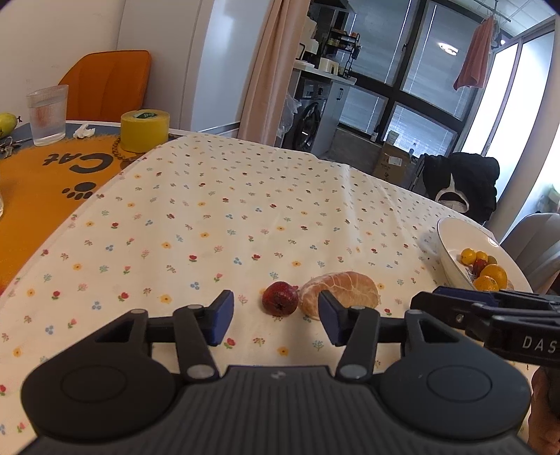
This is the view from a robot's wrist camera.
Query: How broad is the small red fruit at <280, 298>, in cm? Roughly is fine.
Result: It's about 3 centimetres across.
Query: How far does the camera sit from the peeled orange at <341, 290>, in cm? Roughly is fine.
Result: It's roughly 19 centimetres from the lens.
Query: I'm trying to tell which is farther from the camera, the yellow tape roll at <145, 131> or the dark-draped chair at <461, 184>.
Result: The dark-draped chair is farther.
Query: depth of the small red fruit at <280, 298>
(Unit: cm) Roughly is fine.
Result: It's about 17 centimetres away.
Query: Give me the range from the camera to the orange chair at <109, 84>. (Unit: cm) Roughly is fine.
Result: It's about 70 centimetres away.
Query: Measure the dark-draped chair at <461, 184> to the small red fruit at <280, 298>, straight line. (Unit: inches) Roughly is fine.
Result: It's about 47 inches.
